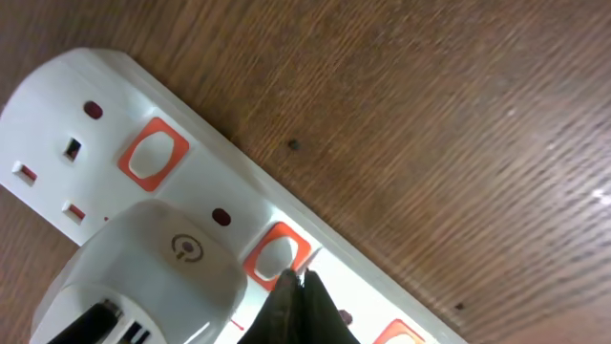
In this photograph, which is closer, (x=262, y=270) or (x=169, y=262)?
(x=169, y=262)

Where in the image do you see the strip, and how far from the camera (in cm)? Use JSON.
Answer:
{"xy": [77, 96], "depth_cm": 10.4}

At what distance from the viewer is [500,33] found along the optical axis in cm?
10.1

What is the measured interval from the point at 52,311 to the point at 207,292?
1.74 inches

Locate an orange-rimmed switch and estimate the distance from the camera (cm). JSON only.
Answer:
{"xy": [277, 253], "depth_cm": 10.9}

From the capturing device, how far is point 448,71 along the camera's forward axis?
0.349 feet

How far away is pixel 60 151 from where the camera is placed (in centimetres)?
11.0

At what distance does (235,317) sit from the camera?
0.116 m

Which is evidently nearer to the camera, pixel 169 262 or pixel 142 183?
pixel 169 262

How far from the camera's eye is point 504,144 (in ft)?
0.359

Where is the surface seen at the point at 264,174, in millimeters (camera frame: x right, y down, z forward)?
(-15, 1, 121)

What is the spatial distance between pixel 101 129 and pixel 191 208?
0.041 metres

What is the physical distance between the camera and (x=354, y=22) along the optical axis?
10.7 centimetres

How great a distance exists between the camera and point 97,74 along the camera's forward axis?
102 mm

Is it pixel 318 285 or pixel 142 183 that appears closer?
pixel 318 285

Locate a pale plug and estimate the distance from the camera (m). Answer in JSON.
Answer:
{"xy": [153, 272], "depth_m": 0.078}

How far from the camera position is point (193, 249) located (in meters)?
0.088

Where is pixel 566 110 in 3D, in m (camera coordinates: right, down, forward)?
(0.088, -0.020, 0.103)

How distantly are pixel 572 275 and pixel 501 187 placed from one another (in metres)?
0.045

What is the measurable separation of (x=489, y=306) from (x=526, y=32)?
0.344 ft
